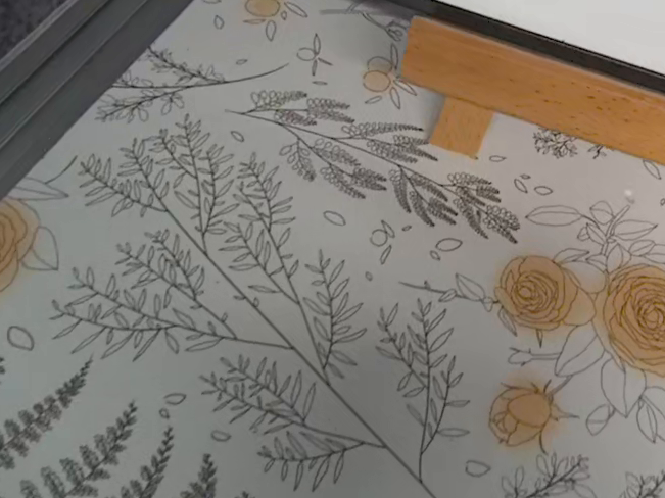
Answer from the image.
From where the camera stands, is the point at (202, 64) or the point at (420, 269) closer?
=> The point at (420, 269) is nearer the lens.
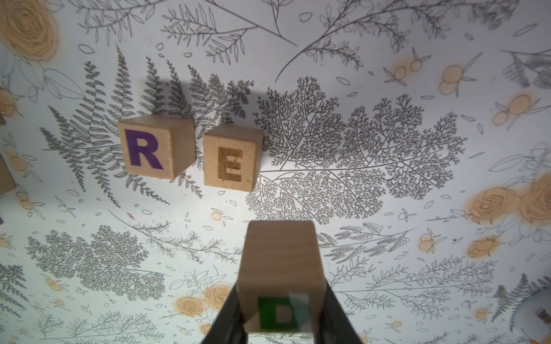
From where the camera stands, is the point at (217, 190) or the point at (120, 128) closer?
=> The point at (120, 128) is nearer the lens.
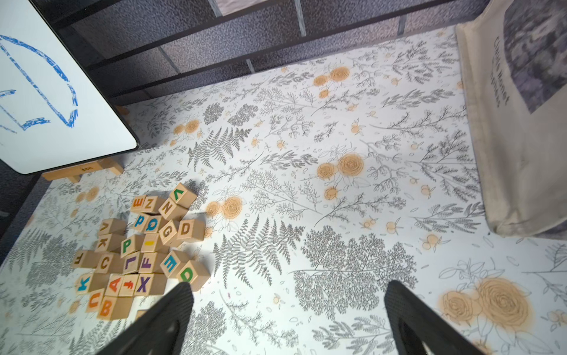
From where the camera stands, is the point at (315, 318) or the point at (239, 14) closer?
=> The point at (315, 318) is nearer the lens.
